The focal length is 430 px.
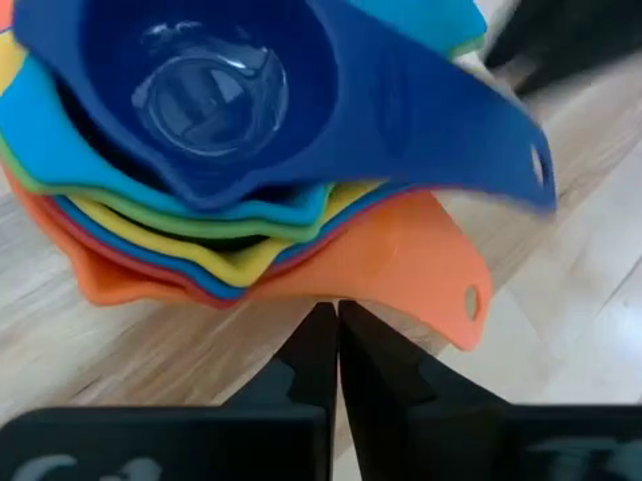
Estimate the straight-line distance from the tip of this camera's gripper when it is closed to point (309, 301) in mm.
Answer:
53

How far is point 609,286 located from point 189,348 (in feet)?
0.713

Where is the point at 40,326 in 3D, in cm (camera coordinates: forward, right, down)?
(12.3, -8.4, 2.6)

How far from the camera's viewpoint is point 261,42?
9.3 centimetres

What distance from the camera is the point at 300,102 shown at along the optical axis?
0.302 ft

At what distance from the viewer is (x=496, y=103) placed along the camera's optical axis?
0.120 meters

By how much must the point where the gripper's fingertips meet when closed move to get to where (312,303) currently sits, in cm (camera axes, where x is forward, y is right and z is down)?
(5.2, -0.7, 0.4)

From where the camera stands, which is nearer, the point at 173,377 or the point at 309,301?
the point at 173,377

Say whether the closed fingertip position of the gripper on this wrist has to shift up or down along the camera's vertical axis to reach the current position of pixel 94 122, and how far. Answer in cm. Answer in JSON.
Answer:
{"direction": "up", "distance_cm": 4.0}

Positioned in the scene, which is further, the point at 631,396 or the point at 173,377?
the point at 631,396

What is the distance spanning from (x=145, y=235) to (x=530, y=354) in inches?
7.29

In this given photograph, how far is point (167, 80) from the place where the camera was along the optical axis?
8.5cm

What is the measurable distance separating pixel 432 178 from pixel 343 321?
0.129 feet

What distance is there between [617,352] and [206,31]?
9.61 inches

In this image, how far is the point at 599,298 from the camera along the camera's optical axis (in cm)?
23.0

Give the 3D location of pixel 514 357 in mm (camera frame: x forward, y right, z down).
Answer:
(197, 86, 52)

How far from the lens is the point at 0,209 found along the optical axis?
12.5 centimetres

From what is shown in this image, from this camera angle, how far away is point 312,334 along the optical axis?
8.4 centimetres

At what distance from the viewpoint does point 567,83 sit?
11.3 centimetres

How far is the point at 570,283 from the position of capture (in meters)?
0.223

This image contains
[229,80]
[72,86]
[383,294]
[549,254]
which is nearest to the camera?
[72,86]

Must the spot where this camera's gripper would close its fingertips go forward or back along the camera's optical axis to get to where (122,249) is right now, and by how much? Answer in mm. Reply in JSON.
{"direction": "back", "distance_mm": 31}

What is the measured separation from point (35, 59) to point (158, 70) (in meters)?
0.022

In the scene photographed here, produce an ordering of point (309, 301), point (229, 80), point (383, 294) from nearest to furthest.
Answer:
point (229, 80)
point (383, 294)
point (309, 301)

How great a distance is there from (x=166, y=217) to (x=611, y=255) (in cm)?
24.8

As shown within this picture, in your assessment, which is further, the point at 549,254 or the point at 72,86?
the point at 549,254

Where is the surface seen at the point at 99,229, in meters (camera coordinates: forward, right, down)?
(0.077, -0.041, -0.002)
